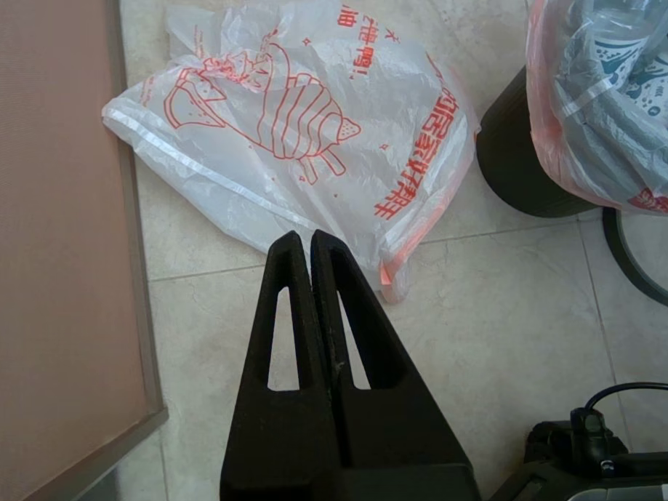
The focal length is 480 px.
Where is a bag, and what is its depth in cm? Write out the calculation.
Location: (301, 122)
Edges: (172, 61), (449, 200)
Apparent size = √((449 − 172)² + (200 − 61)²) = 310 px
Real size ≈ 39.1 cm
Depth = focal length × real size / apparent size = 480 × 39.1 / 310 = 60.5 cm
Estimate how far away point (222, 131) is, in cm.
62.1
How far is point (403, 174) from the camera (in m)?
0.57
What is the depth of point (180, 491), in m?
0.64
